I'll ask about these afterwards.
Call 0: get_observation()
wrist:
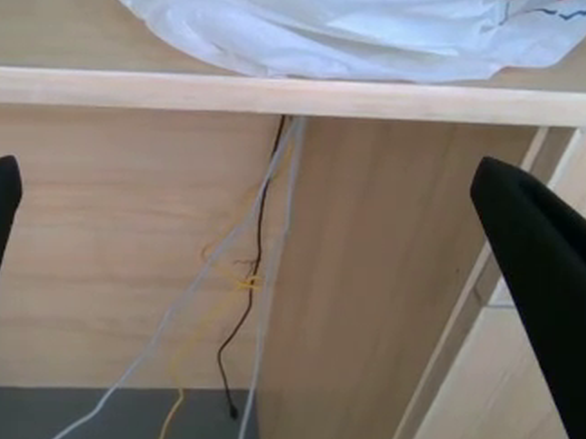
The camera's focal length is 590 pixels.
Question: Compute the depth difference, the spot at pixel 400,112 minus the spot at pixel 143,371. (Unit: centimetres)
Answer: About -76.0 cm

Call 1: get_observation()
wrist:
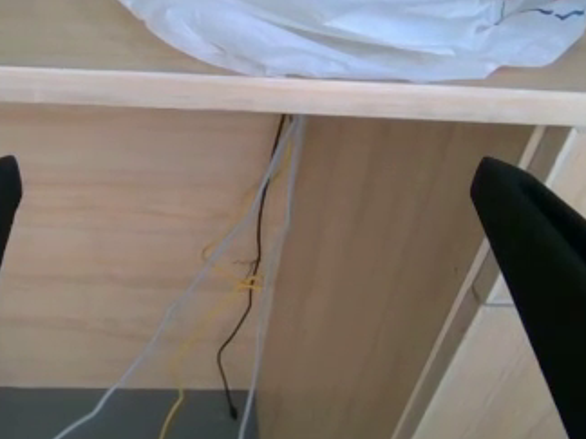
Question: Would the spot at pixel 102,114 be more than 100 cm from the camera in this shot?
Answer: No

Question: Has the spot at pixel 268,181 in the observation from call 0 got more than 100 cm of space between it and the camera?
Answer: No

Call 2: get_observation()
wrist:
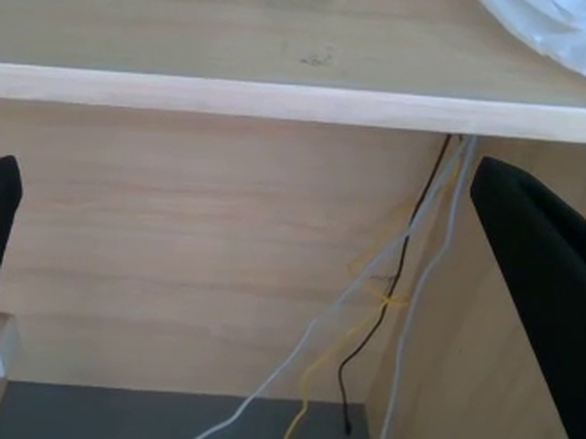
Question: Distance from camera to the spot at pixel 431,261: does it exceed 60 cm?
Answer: Yes

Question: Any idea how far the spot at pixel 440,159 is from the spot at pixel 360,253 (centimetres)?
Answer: About 19.0 cm

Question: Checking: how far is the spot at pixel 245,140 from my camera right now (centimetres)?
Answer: About 76.1 cm

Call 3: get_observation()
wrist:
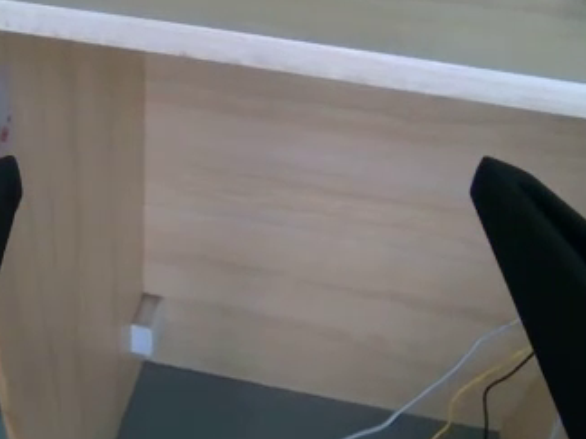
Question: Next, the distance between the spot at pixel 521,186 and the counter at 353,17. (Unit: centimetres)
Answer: About 22.4 cm

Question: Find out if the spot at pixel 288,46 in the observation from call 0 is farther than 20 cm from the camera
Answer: Yes

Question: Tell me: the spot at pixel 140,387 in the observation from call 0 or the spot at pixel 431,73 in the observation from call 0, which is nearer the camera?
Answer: The spot at pixel 431,73 in the observation from call 0

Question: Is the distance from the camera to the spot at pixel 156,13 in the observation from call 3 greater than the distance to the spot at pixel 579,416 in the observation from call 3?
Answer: Yes

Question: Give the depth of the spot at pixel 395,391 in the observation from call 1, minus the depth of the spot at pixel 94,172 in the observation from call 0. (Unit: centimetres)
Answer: -26.1 cm

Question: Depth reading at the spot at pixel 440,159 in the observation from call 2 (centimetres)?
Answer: About 80.5 cm

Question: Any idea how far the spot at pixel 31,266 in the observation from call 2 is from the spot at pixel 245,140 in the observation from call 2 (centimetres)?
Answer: About 40.3 cm

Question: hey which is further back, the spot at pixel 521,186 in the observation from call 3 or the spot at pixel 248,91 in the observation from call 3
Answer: The spot at pixel 248,91 in the observation from call 3

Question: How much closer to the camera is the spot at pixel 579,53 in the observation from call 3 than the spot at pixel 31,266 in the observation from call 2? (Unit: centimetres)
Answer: 53.9 cm

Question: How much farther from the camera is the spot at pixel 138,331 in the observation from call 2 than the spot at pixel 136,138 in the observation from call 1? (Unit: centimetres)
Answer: 23.5 cm

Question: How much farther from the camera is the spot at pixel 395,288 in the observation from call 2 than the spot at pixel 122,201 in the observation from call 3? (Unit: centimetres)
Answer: 20.9 cm

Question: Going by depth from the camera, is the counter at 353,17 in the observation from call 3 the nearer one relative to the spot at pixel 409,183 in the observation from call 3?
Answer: Yes

